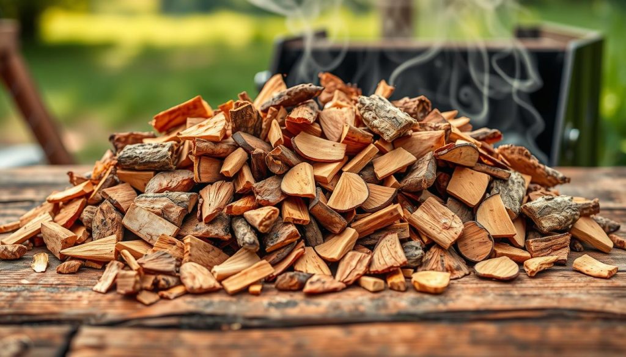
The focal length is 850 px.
Tell me the distance from the viewpoint to the wood chunk with bark at (530, 166). [cm]
=> 81.9
Determine whether the wood chip at (593, 266) or the black smoker is closer to the camera.
=> wood chip
How far from the camera would you say the oval wood chip at (497, 269) is? [cm]
=> 69.5
From this vantage point, how far off is the gray bark piece at (148, 156)? [cm]
=> 76.5
please estimate depth for the round wood slice at (318, 148)
[cm]
=> 75.4
What is the Euclidean distance between the wood chip at (593, 266) and the surface at (199, 113)? [cm]
=> 39.4
Tell me whether the surface at (199, 113) is closer to the camera than the surface at (449, 230). Answer yes or no.
=> no
